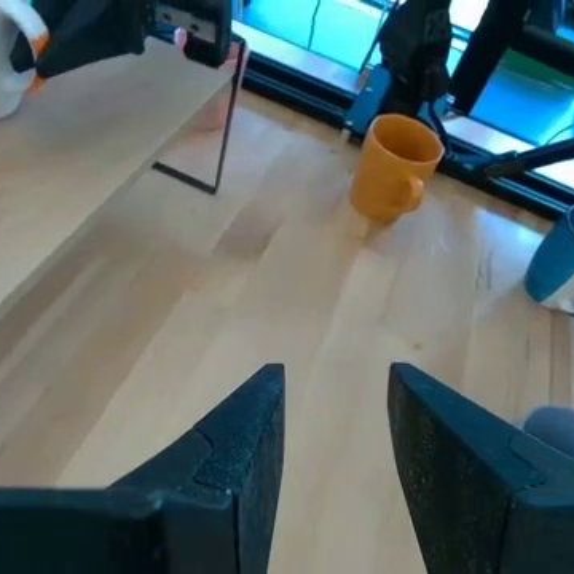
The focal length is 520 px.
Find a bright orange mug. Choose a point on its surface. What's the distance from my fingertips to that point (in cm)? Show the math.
Where the fingertips would meet: pixel (334, 383), depth ~ 11.0 cm
Bright orange mug: pixel (394, 158), depth ~ 56.7 cm
Forward = object depth - fingertip depth = 56.7 - 11.0 = 45.7 cm
Right of the fingertips ~ 10.8 cm
Down from the fingertips ~ -16.6 cm
Distance = sqrt(forward**2 + right**2 + down**2) = sqrt(45.7**2 + 10.8**2 + (-16.6)**2) = 49.8 cm
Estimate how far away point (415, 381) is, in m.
0.095
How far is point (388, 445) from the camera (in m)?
0.455
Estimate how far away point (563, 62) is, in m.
1.035
